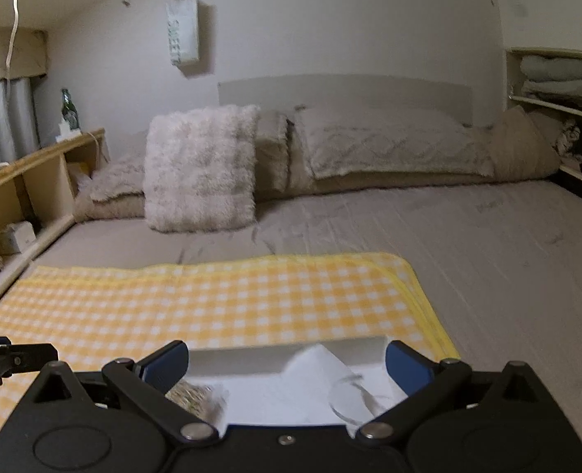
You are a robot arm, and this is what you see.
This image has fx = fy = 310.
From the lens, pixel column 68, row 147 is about 35.5 inches away.
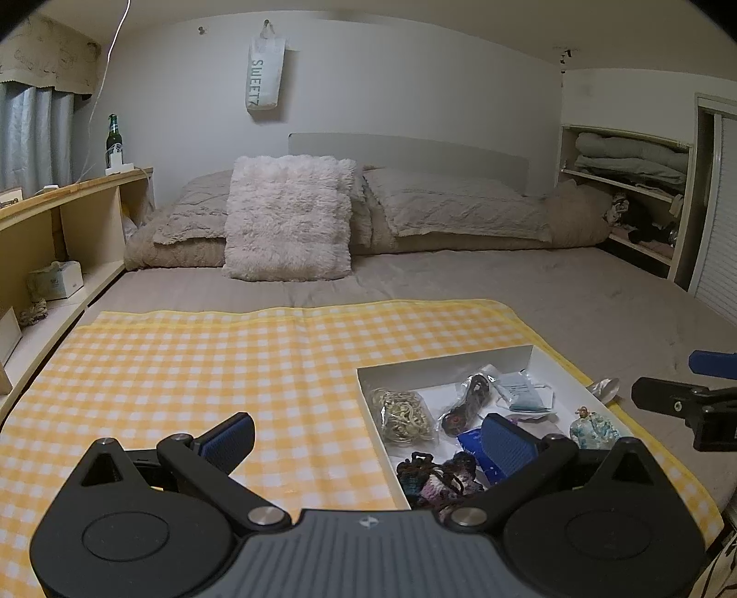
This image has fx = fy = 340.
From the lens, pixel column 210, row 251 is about 36.1 inches away.
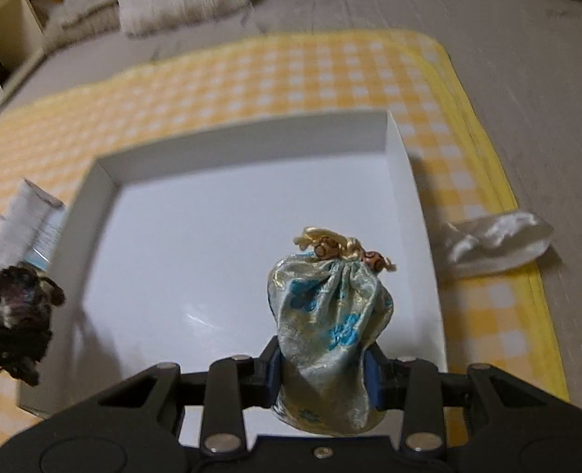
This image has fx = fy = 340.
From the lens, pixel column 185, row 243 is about 11.8 inches away.
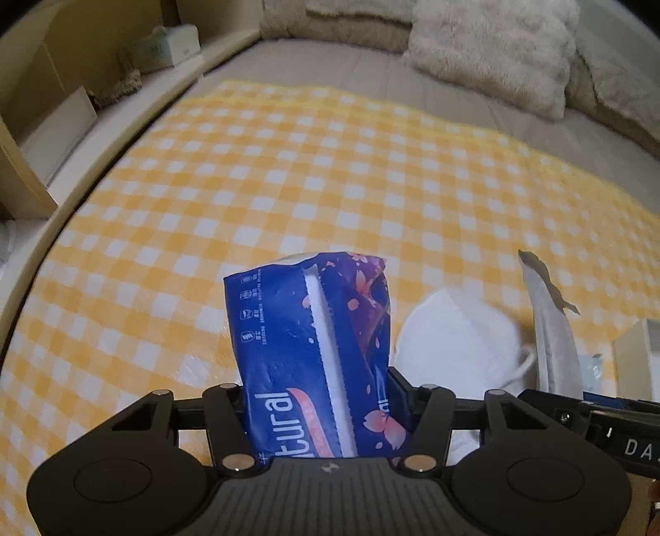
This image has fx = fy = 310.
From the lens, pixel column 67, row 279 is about 7.7 inches away.
